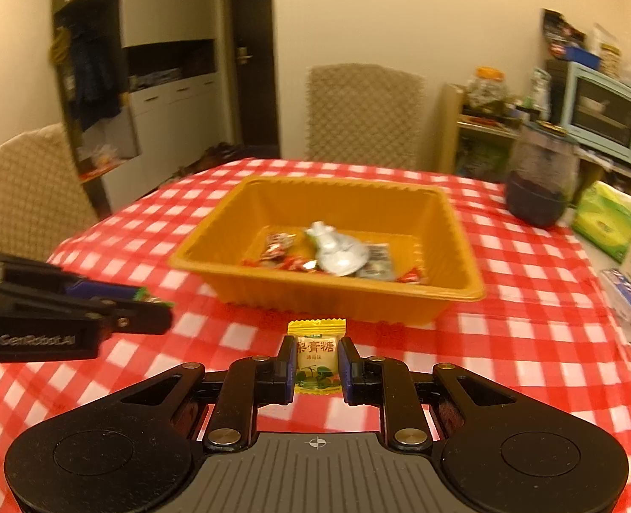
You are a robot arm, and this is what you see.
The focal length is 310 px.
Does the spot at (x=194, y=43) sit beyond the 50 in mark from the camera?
Yes.

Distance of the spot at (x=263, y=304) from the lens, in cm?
30.4 cm.

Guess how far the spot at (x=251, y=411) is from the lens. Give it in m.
0.065 m.

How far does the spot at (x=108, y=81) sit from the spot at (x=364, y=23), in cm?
173.5 cm.

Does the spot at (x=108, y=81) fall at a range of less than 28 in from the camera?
No.

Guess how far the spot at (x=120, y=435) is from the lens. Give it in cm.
4.8 cm.

